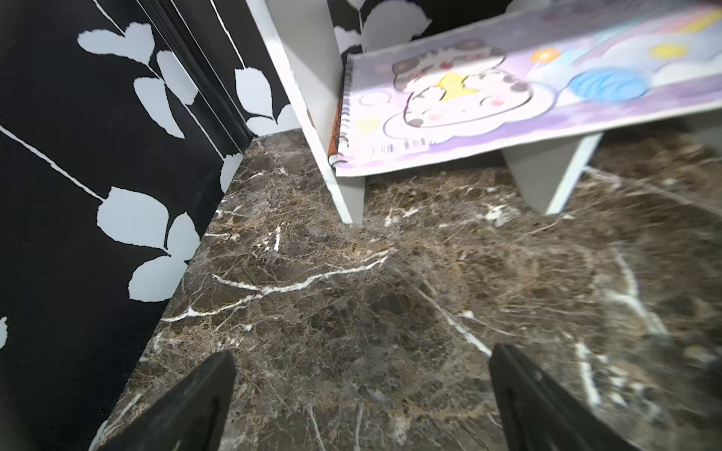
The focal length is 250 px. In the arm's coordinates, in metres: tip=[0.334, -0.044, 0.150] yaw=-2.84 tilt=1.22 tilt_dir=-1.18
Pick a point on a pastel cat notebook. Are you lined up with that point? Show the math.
Pastel cat notebook: at (577, 68)
Where the gripper would land if lowered straight down: (396, 414)
Offset right in the image ≈ 0.164 m
Offset up in the image ≈ 0.167 m
Image right, in the arm's axes = (cos(yaw), sin(yaw)) = (cos(-2.84), sin(-2.84)) = (-0.955, -0.297)
Image up, in the arm's axes = (-sin(yaw), cos(yaw)) = (0.297, -0.955)
Move = offset right × image right + offset up × image up = 0.164 × (-0.955, -0.297) + 0.167 × (0.297, -0.955) = (-0.107, -0.208) m
New position = tip + move = (0.334, -0.044) + (-0.107, -0.208) = (0.227, -0.252) m
Length of the move = √((-0.107)² + (-0.208)²) = 0.234 m
Lined up (within 0.02 m)? 0.234 ≥ 0.02, so no
